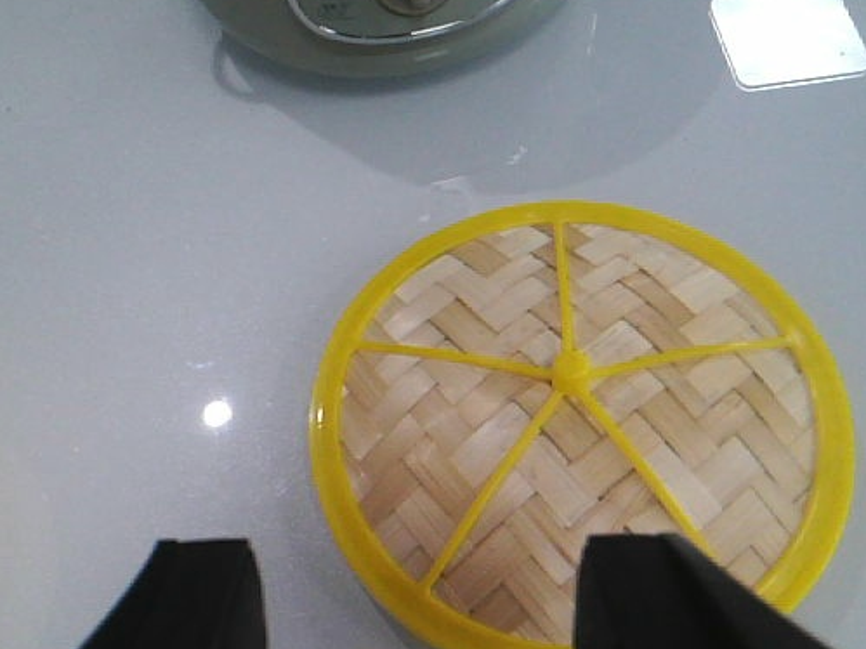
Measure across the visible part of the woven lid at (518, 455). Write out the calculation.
Real span ≈ 21.6 cm
Opposite edges: (334, 527), (819, 340)
Span in the image = √((819 − 334)² + (527 − 340)²) = 520 px
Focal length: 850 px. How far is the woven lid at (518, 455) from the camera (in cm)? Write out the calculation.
Depth = focal length × real span / span in the image = 850 × 21.6 / 520 = 35.3 cm
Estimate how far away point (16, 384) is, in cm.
41.5
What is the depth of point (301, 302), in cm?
42.2
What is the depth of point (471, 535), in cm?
32.2
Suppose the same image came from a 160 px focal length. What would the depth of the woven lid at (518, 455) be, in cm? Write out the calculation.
Depth = focal length × real span / span in the image = 160 × 21.6 / 520 = 6.6 cm
